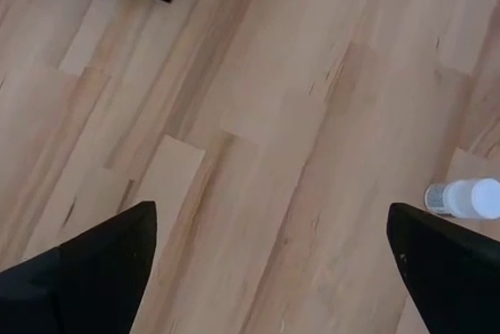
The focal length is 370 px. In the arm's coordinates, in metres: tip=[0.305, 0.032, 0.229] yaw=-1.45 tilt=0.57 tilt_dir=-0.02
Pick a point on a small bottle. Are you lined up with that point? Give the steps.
Small bottle: pixel (473, 198)
Where the gripper would land: (235, 233)
Offset right in the image ≈ 0.193 m
Offset up in the image ≈ 0.027 m
Image right, in the arm's axes = (cos(yaw), sin(yaw)) = (cos(-1.45), sin(-1.45)) = (0.121, -0.993)
Image up, in the arm's axes = (-sin(yaw), cos(yaw)) = (0.993, 0.121)
Move = offset right * image right + offset up * image up = 0.193 * (0.121, -0.993) + 0.027 * (0.993, 0.121) = (0.050, -0.188) m
New position = tip + move = (0.305, 0.032) + (0.050, -0.188) = (0.355, -0.156) m
Distance to move = sqrt(0.050^2 + (-0.188)^2) = 0.195 m
Lined up (within 0.02 m)? 0.195 >= 0.02, so no
